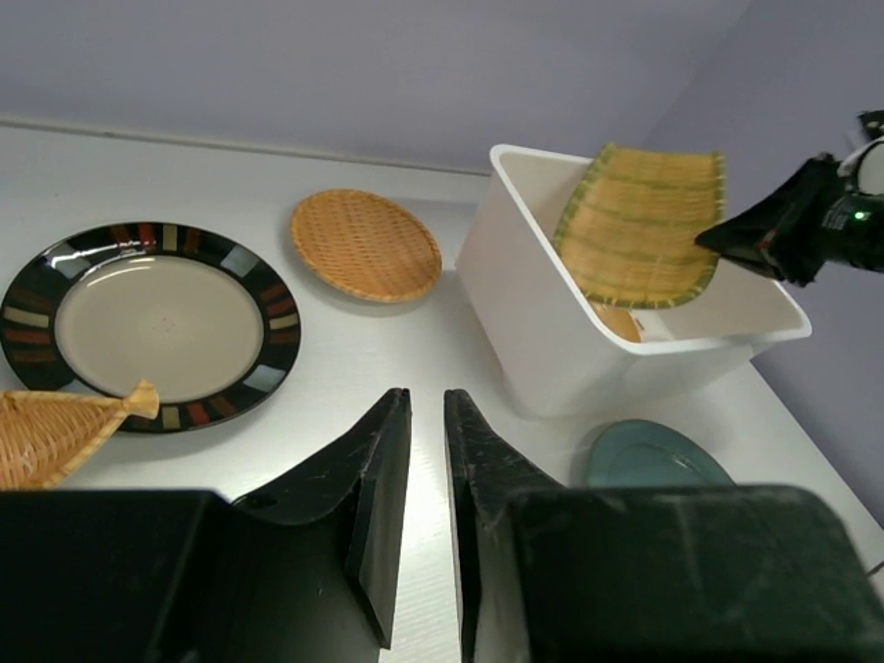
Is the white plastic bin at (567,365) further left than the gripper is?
No
